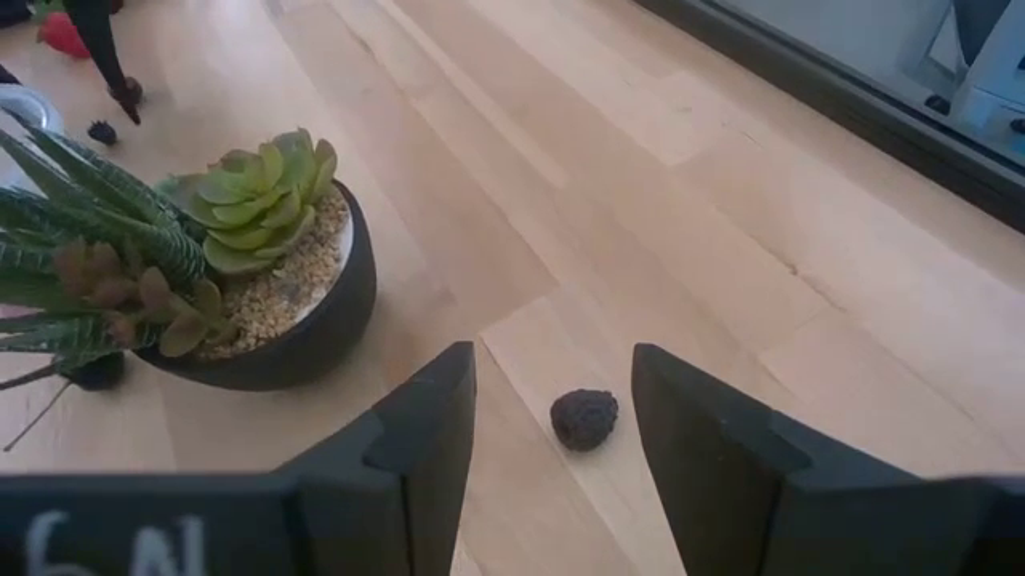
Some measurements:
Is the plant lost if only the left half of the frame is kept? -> no
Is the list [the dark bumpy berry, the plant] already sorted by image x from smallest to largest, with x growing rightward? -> no
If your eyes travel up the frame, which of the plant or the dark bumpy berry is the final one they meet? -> the plant
